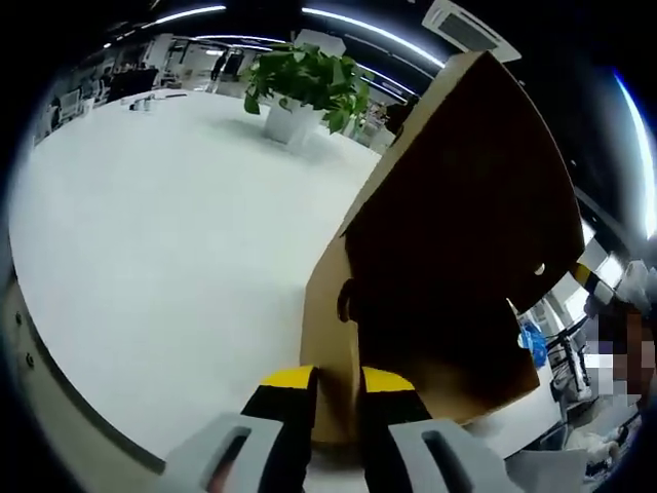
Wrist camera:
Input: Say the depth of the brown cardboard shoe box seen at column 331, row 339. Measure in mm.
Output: Around 120 millimetres.
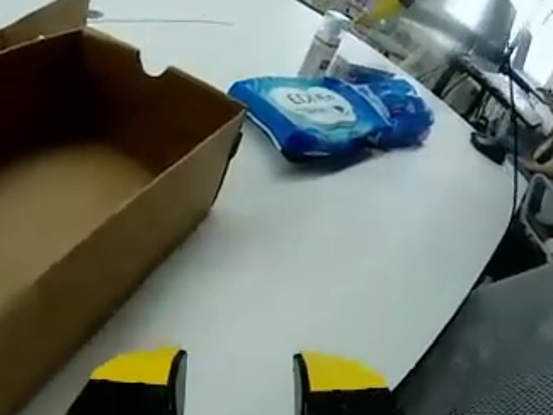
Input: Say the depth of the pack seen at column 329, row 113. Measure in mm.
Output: Around 368 millimetres.
